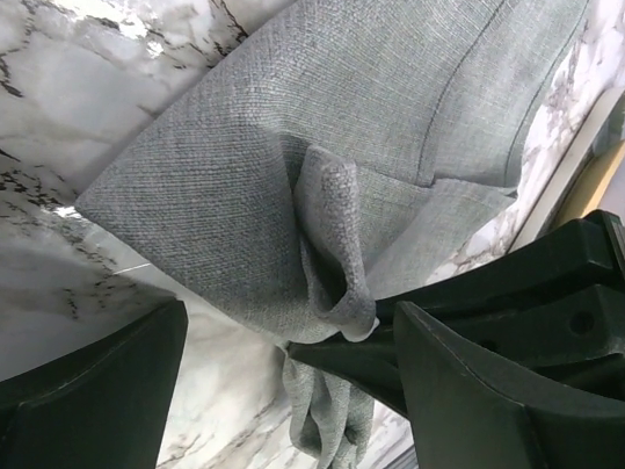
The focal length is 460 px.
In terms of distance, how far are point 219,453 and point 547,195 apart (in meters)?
0.452

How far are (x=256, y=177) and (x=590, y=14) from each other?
1.091ft

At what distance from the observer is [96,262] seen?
11.9 centimetres

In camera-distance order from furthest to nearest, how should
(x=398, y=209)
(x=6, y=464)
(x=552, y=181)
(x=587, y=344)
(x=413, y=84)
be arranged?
(x=552, y=181)
(x=398, y=209)
(x=413, y=84)
(x=587, y=344)
(x=6, y=464)

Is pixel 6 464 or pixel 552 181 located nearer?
pixel 6 464

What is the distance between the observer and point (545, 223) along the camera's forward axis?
52.9 centimetres

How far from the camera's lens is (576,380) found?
0.469 feet

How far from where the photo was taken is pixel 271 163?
0.426 feet

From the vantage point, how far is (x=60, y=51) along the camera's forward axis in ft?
0.297

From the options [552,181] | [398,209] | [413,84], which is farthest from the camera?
[552,181]

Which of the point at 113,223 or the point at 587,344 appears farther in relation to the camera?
the point at 587,344

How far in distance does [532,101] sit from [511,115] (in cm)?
3.2

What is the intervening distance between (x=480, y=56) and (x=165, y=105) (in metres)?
0.161

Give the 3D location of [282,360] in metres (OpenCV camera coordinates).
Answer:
(-0.015, 0.063, 0.225)

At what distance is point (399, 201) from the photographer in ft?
0.697

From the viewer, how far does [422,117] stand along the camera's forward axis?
202 millimetres

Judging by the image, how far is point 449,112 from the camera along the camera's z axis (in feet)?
0.715

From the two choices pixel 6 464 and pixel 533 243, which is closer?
pixel 6 464

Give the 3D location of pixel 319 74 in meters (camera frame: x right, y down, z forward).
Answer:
(0.002, -0.048, 0.140)

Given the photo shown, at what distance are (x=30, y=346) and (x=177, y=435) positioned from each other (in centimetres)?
9.2

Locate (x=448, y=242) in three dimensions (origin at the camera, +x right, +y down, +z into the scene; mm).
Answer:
(84, 5, 284)

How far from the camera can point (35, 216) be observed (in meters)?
0.101

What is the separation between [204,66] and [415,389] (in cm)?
10.2
